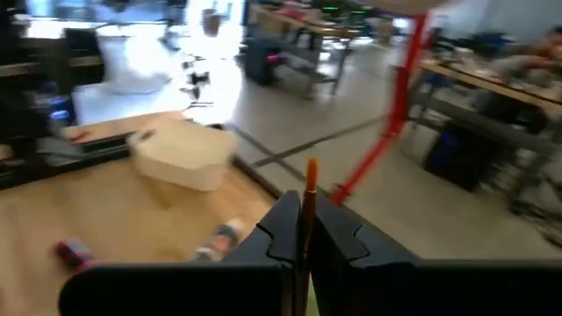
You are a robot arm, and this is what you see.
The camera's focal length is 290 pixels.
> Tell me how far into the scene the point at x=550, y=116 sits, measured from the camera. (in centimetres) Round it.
approximately 221 cm
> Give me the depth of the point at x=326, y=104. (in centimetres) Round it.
approximately 348 cm
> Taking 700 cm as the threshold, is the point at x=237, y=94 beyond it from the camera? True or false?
false
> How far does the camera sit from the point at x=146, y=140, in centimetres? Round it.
approximately 64 cm
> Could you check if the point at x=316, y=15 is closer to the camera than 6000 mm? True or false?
true
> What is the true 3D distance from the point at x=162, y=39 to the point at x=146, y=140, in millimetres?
approximately 4456 mm
